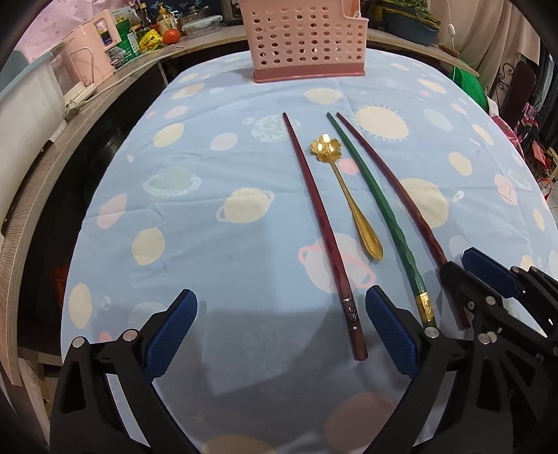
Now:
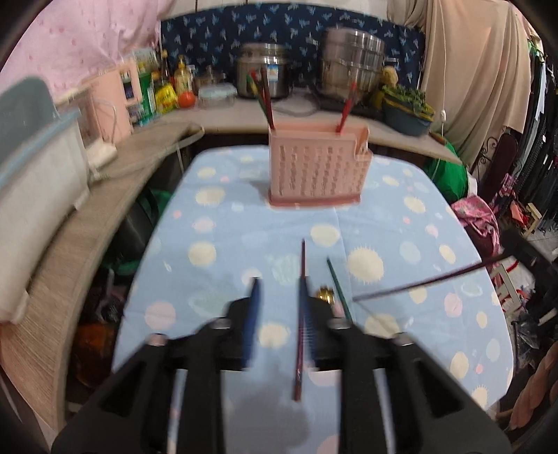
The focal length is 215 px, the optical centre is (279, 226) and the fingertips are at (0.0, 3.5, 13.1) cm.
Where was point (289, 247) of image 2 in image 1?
[276, 108]
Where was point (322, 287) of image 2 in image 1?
[322, 136]
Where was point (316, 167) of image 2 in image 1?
[300, 29]
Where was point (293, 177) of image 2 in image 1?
[275, 44]
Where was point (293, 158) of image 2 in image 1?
[269, 21]
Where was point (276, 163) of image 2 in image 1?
[251, 30]
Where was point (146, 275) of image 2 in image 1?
[107, 175]
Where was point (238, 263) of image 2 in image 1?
[208, 132]
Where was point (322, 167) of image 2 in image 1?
[307, 29]
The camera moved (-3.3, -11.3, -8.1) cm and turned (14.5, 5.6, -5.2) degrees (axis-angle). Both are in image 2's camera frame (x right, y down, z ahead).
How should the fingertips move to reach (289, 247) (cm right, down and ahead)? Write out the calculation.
Match in image 1: (276, 108)
Lens distortion: too large to triangulate
Estimated depth ≈ 33.5 cm
Right of the camera = (x − centre x) × depth / focal length = (289 − 279) × 33.5 / 215 = 1.6 cm
Down from the camera = (y − centre y) × depth / focal length = (247 − 226) × 33.5 / 215 = 3.3 cm
From the fingertips = (right, down, depth) − fingertips = (1.6, 3.3, 33.5) − (0.0, 3.5, 13.1) = (1.6, -0.2, 20.4) cm
Between the fingers? no
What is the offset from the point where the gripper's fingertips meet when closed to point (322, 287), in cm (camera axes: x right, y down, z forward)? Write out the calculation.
Match in image 1: (322, 136)
Lens distortion: too large to triangulate
Estimated depth ≈ 28.0 cm
Right of the camera ≈ 5.9 cm
Down from the camera ≈ 8.3 cm
From the fingertips = (right, down, depth) − fingertips = (5.9, 8.3, 28.0) − (0.0, 3.5, 13.1) = (5.9, 4.8, 14.9) cm
Between the fingers? no
